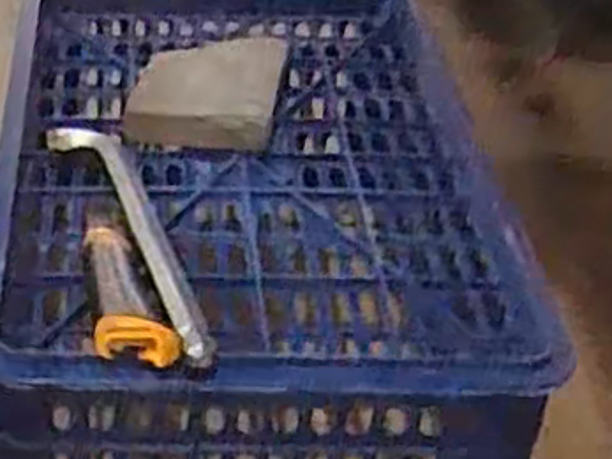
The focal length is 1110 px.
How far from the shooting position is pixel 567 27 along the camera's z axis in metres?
1.34

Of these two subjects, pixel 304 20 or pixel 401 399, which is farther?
pixel 304 20

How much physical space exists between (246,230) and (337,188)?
0.07m

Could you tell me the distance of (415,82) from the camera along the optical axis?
85.3 centimetres

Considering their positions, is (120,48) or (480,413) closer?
(480,413)

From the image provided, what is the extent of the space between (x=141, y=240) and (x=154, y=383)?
0.312ft

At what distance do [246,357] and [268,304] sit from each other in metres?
0.08

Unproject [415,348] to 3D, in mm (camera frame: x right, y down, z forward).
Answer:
(58, 64, 607)

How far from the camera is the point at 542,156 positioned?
104.4 centimetres

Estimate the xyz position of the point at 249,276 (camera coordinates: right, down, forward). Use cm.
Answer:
(-3.4, 2.8, 66.3)

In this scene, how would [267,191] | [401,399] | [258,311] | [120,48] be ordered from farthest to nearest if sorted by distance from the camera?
[120,48] > [267,191] > [258,311] > [401,399]

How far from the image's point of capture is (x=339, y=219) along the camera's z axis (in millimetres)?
702

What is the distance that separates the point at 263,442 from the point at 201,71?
0.965ft

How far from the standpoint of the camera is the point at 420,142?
767 mm

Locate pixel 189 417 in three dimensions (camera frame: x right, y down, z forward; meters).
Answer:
(-0.060, 0.098, 0.574)

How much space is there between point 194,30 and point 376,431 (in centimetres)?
41.4

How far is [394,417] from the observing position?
58.7 centimetres

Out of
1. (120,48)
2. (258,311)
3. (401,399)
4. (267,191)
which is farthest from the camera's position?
(120,48)

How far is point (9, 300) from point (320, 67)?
338mm

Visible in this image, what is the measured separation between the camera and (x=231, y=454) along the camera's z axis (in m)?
0.60

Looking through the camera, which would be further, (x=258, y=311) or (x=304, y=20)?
(x=304, y=20)

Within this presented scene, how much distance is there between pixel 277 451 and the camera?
598mm

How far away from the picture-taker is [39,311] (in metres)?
0.62
